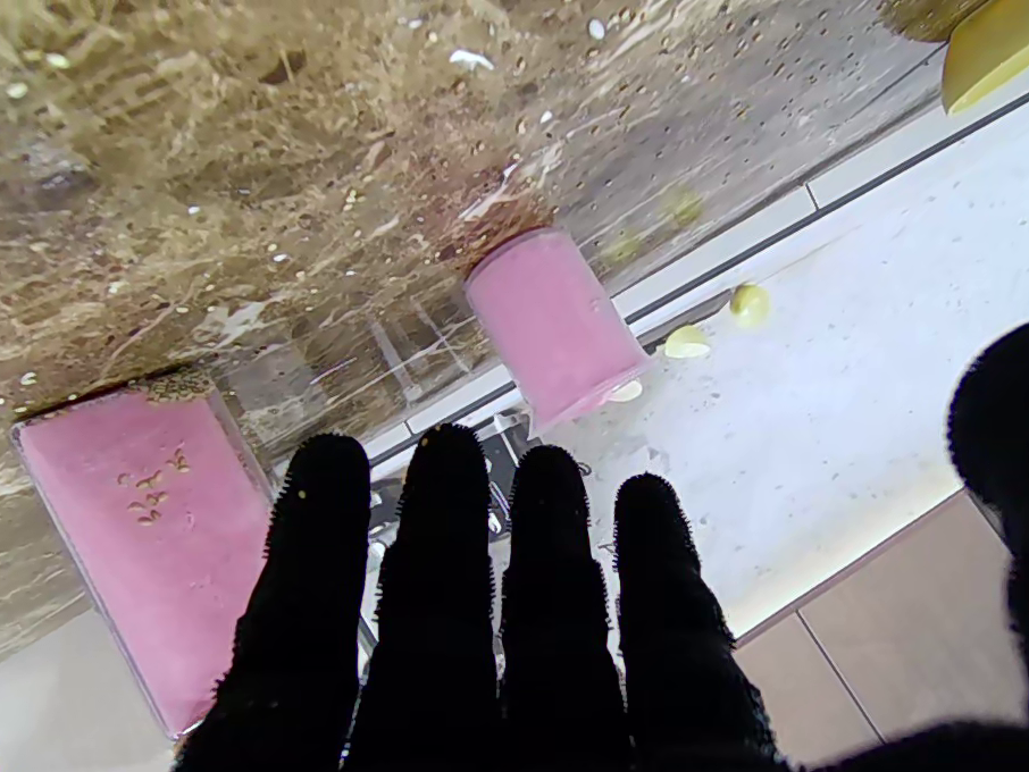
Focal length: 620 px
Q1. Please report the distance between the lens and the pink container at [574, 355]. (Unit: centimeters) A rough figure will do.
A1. 27 cm

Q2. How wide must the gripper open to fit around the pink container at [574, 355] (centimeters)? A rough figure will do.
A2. 5 cm

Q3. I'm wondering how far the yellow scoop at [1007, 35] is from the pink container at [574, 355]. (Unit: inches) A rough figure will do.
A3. 13 in

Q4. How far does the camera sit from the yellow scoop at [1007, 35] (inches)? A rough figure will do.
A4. 14 in

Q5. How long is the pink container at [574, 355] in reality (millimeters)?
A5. 82 mm

